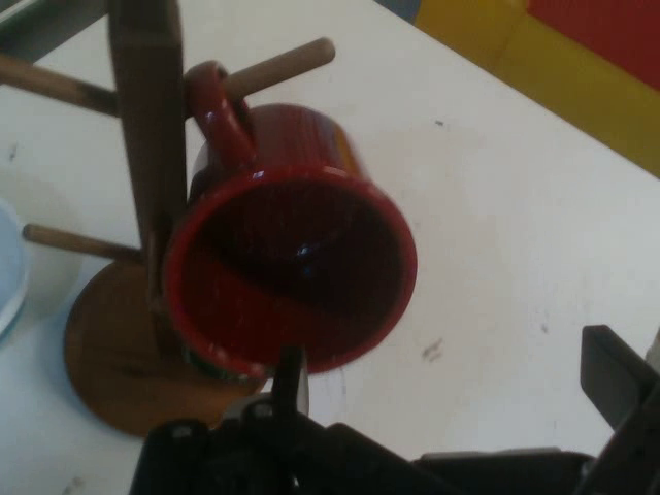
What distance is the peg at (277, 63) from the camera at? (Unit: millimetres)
232
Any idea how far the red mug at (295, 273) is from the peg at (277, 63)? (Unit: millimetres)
133
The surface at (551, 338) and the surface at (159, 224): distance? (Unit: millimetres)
368
